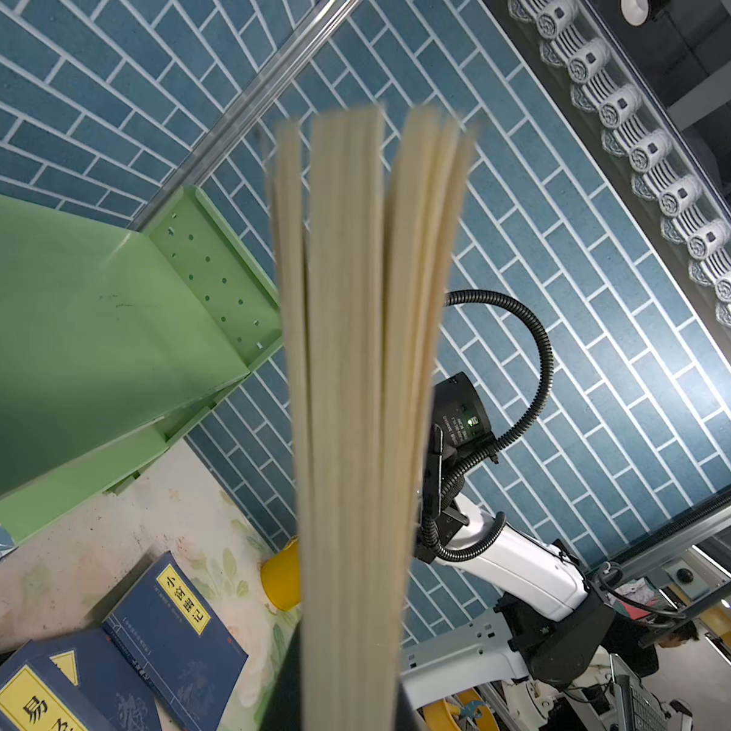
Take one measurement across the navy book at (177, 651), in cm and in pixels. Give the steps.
Physical span ≈ 12.4 cm
Edge pixels: (143, 678), (219, 619)
Apparent span = √((219 − 143)² + (678 − 619)²) = 96 px
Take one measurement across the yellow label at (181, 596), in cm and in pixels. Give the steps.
Physical span ≈ 9.2 cm
Edge pixels: (162, 571), (205, 626)
Apparent span = √((205 − 162)² + (626 − 571)²) = 70 px
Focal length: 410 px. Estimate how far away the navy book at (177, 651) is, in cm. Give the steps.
Distance = focal length × physical span / apparent span = 410 × 12.4 / 96 = 53.0 cm
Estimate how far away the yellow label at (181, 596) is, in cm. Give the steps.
Distance = focal length × physical span / apparent span = 410 × 9.2 / 70 = 53.9 cm
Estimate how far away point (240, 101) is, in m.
0.689
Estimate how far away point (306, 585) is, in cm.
6.1
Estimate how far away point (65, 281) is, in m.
0.310
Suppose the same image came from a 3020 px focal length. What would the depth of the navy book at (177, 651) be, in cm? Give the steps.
Distance = focal length × physical span / apparent span = 3020 × 12.4 / 96 = 390.1 cm
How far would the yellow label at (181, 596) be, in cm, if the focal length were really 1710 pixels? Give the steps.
Distance = focal length × physical span / apparent span = 1710 × 9.2 / 70 = 224.7 cm
